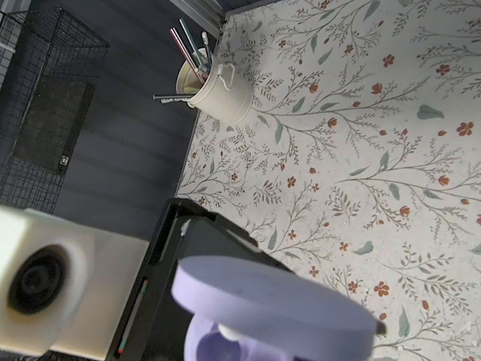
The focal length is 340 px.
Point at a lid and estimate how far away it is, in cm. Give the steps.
Location: (268, 304)
Opposite edges: (178, 267), (371, 347)
Apparent size = √((371 - 178)² + (347 - 267)²) = 209 px
True size ≈ 5.4 cm
Depth = focal length · true size / apparent size = 340 · 5.4 / 209 = 8.8 cm
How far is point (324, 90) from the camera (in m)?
0.539
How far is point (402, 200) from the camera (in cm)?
41.8
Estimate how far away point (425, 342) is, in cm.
36.6
